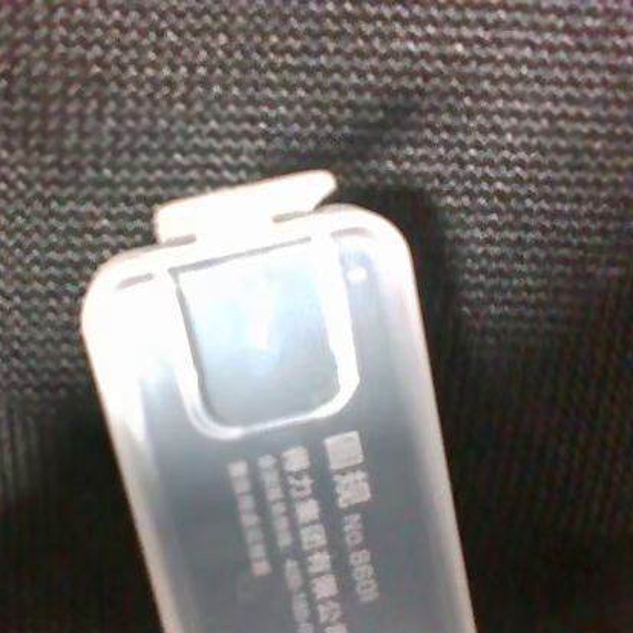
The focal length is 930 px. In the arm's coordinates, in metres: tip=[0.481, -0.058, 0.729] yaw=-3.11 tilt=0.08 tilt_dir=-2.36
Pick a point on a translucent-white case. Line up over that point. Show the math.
Translucent-white case: at (288, 508)
Going straight down, the gripper lands at: (292, 599)
Offset right in the image ~ -0.003 m
Offset up in the image ~ 0.025 m
Image right, in the arm's axes = (cos(yaw), sin(yaw)) = (cos(-3.11), sin(-3.11)) = (-1.000, -0.032)
Image up, in the arm's axes = (-sin(yaw), cos(yaw)) = (0.032, -1.000)
Move = offset right * image right + offset up * image up = -0.003 * (-1.000, -0.032) + 0.025 * (0.032, -1.000) = (0.004, -0.025) m
Goal = tip + move = (0.481, -0.058) + (0.004, -0.025) = (0.485, -0.083) m
Length of the move = sqrt(0.004**2 + (-0.025)**2) = 0.025 m
Already lined up (within 0.02 m)? 0.025 >= 0.02, so no
